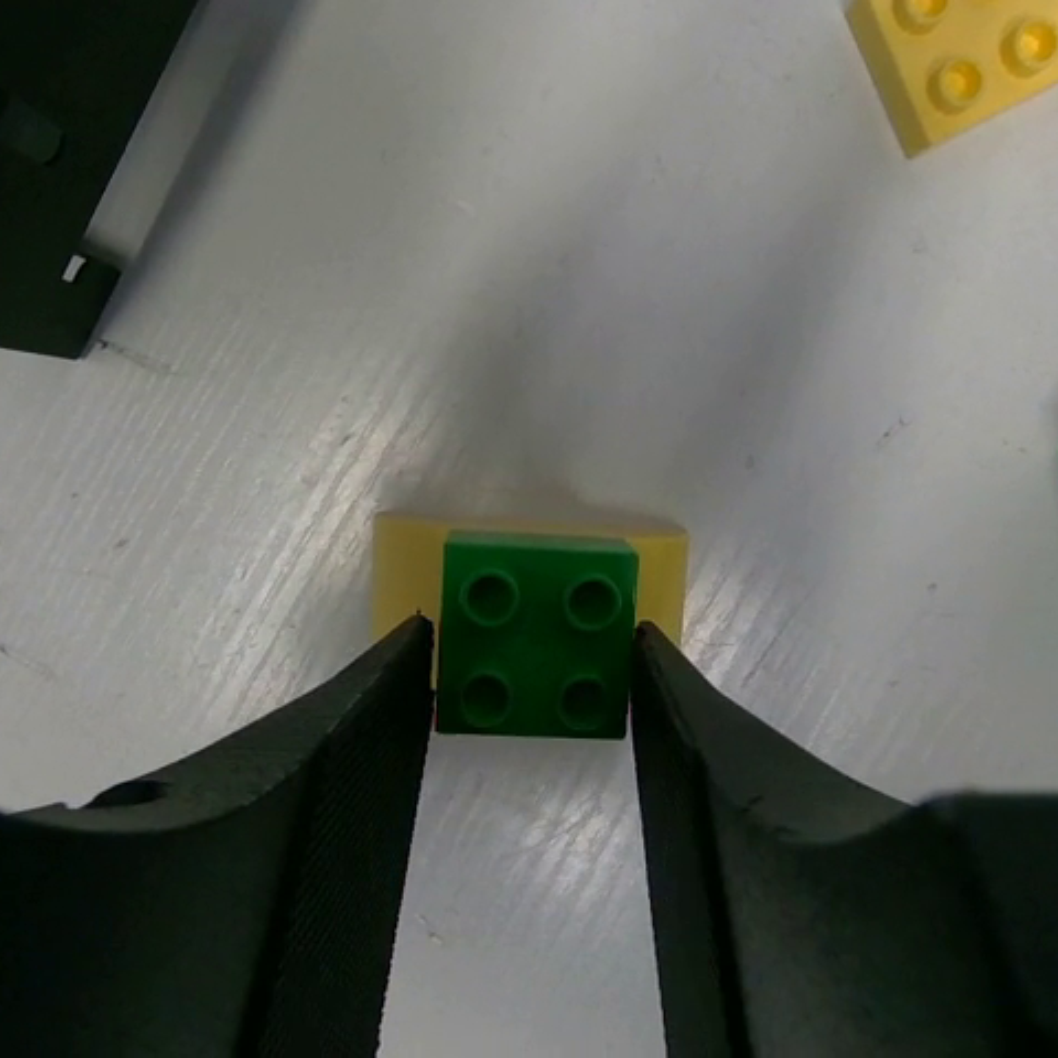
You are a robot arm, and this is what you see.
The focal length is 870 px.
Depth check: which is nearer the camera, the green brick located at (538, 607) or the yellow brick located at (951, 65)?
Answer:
Looks like the green brick.
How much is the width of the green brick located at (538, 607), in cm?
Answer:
3.0 centimetres or so.
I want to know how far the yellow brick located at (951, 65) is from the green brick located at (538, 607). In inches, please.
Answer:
I get 5.0 inches.
